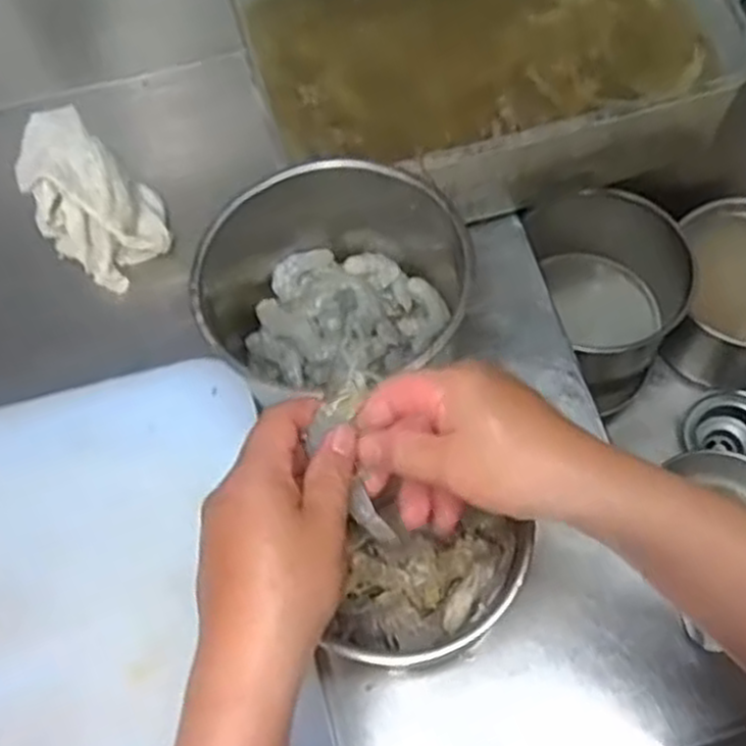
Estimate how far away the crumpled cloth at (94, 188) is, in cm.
62.8
